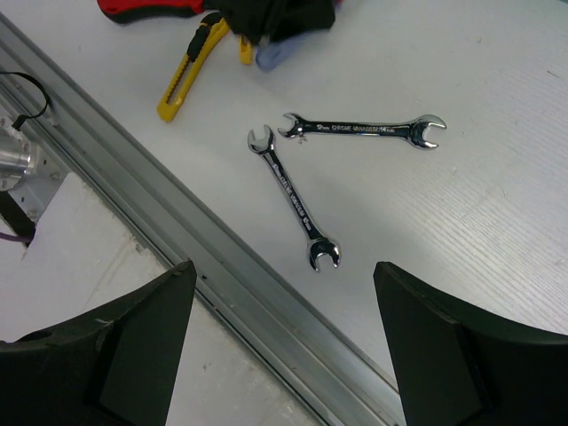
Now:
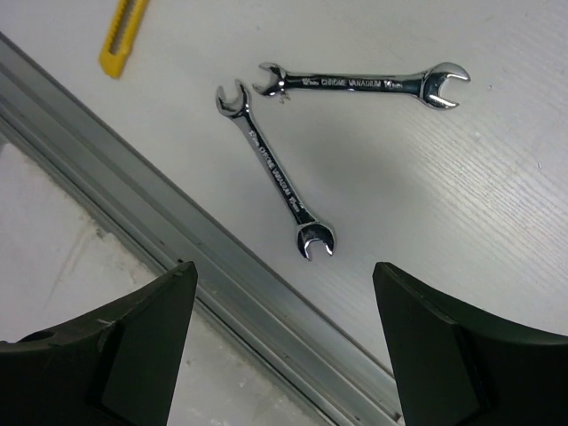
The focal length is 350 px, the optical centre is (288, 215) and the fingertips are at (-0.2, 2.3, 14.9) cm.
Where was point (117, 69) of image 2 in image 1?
[170, 116]
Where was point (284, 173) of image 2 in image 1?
[299, 198]
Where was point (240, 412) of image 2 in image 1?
[247, 418]
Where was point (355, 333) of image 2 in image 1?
[358, 343]
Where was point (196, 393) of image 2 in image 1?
[208, 397]
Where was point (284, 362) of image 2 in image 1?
[291, 371]
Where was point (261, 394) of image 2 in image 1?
[268, 400]
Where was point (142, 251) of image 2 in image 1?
[170, 265]
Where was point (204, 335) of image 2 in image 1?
[221, 341]
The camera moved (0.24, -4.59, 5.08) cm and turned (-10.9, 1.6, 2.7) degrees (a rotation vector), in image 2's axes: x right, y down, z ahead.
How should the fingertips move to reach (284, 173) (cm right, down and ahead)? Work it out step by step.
Match in image 1: (299, 198)
Lens distortion: small
With the camera's turn undone = (299, 198) rotated by (10.9, -1.6, -2.7) degrees = (287, 130)
Parallax in y = 130 - 173 = -43 px
Pixels from centre = 130 - 215 = -85 px
Depth = (focal length * move down - pixels from centre * move ahead) / parallax = (350 * (-4.59) - (-85) * 5.08) / (-43) = (-1606.5 - (-431.8)) / (-43) = -1174.7 / (-43) = 27.3 cm
Right of the camera = (x - centre x) * depth / focal length = (284 - 288) * 27.3 / 350 = -0.3 cm
Down from the camera = (y - centre y) * depth / focal length = (173 - 215) * 27.3 / 350 = -3.3 cm
From the fingertips = (right, down, depth) - fingertips = (-0.3, -3.3, 27.3) - (-0.2, 2.3, 14.9) = (-0.1, -5.6, 12.4) cm
Is that point where the fingertips would close? no
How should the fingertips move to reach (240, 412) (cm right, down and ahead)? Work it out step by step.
Match in image 1: (247, 418)
Lens distortion: small
With the camera's turn undone = (247, 418) rotated by (10.9, -1.6, -2.7) degrees = (248, 339)
Parallax in y = 339 - 412 = -73 px
Pixels from centre = 339 - 215 = 124 px
Depth = (focal length * move down - pixels from centre * move ahead) / parallax = (350 * (-4.59) - 124 * 5.08) / (-73) = (-1606.5 - 629.92) / (-73) = -2236.42 / (-73) = 30.6 cm
Right of the camera = (x - centre x) * depth / focal length = (240 - 288) * 30.6 / 350 = -4.2 cm
Down from the camera = (y - centre y) * depth / focal length = (412 - 215) * 30.6 / 350 = 17.2 cm
From the fingertips = (right, down, depth) - fingertips = (-4.2, 17.2, 30.6) - (-0.2, 2.3, 14.9) = (-4.0, 14.9, 15.7) cm
Is that point where the fingertips would close? no
